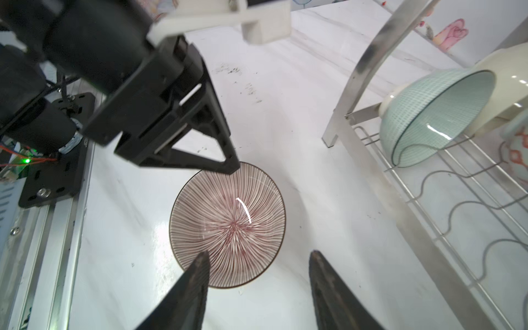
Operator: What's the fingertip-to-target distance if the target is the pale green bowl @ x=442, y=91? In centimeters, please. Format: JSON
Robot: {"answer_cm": 21.0}
